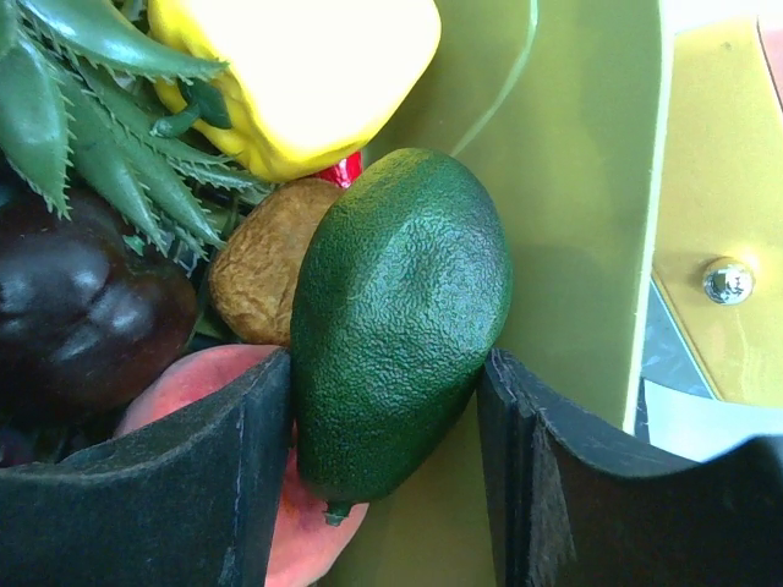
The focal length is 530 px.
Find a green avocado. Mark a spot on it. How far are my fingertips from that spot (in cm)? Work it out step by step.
Where the fingertips would meet: pixel (388, 360), depth ≈ 14.9 cm
Green avocado: pixel (400, 306), depth ≈ 12.2 cm
Ahead = object depth − fingertip depth = 12.2 − 14.9 = -2.7 cm
Right of the fingertips ≈ 0.4 cm
Down from the fingertips ≈ -1.5 cm
Straight-line distance = √(ahead² + right² + down²) = √((-2.7)² + 0.4² + (-1.5)²) = 3.1 cm
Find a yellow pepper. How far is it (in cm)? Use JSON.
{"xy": [290, 73], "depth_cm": 14.6}
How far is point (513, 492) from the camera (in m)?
0.104
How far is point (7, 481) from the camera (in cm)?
4.1
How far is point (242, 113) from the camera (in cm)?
15.8
